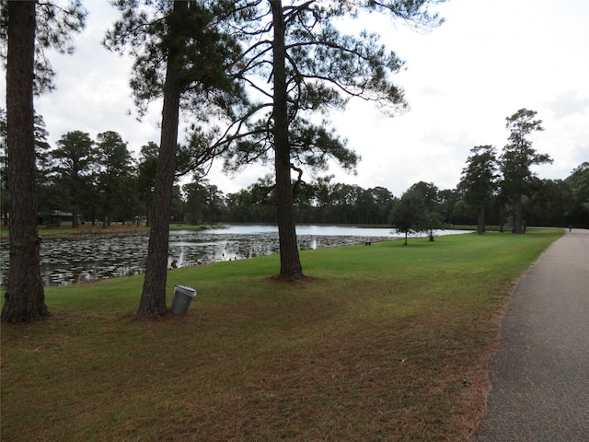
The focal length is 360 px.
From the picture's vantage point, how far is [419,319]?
5.70 m

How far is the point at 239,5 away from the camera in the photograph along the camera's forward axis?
9.19m

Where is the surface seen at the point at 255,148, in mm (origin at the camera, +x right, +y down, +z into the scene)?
(-1218, -2250, 11086)

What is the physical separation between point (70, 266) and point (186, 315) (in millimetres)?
13388

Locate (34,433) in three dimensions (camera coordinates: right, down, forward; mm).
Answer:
(-2114, 1725, 2895)

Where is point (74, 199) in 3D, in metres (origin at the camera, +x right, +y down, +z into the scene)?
(-30.42, -2.98, 49.12)

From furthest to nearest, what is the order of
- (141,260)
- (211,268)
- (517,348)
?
(141,260) → (211,268) → (517,348)

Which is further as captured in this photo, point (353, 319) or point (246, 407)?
point (353, 319)

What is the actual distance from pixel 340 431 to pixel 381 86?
819cm

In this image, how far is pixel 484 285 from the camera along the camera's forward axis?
8.52m

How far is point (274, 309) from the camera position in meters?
7.24

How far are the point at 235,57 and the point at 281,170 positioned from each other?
347 cm

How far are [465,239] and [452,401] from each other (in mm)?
34664

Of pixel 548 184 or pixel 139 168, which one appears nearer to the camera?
pixel 139 168

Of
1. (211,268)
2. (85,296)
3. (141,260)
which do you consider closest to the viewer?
(85,296)

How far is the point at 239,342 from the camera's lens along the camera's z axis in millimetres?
5172

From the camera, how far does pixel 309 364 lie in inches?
162

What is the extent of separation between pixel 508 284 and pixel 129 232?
48573 mm

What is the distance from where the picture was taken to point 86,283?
11.8 metres

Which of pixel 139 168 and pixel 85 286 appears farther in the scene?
pixel 85 286

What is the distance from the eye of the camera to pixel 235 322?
6227 millimetres

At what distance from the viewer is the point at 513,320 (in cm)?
529

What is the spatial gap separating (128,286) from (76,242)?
24823 mm
